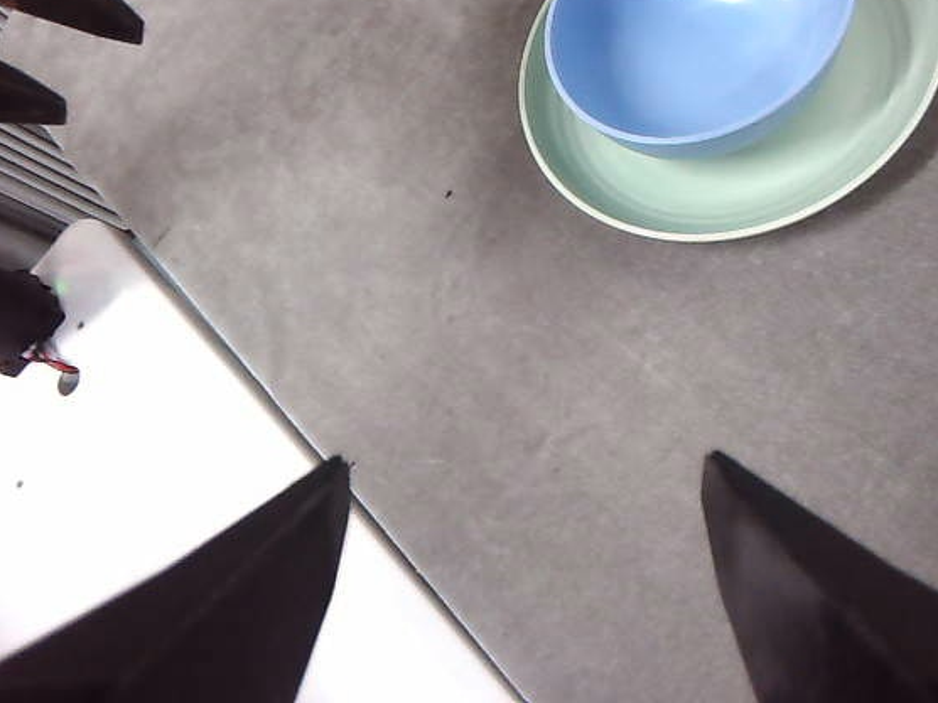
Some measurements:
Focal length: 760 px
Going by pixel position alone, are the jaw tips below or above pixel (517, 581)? In the photo, the jaw tips are above pixel (517, 581).
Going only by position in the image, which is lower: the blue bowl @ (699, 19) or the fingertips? The fingertips are lower in the image.
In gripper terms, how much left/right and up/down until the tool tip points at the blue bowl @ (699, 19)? Just 9.0 centimeters to the right and 6.3 centimeters up.
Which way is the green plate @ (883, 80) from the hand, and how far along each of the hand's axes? It needs 16.4 centimeters to the right, 3.8 centimeters up and 25.7 centimeters forward.
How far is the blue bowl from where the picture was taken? The blue bowl sits about 39.1 centimeters away.
